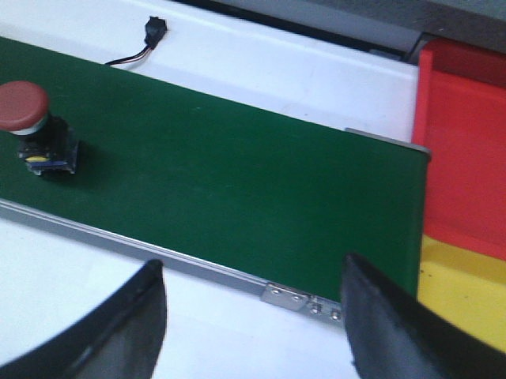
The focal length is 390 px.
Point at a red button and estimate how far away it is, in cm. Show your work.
Pixel: (24, 100)
Endpoints: (24, 81), (24, 129)
Apparent size = 129 - 81 = 48 px
True size ≈ 3.3 cm
Depth = focal length × true size / apparent size = 390 × 3.3 / 48 = 26.8 cm
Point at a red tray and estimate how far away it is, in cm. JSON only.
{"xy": [461, 100], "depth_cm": 45.7}
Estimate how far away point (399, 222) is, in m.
0.313
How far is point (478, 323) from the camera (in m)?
0.345
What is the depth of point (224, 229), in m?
0.301
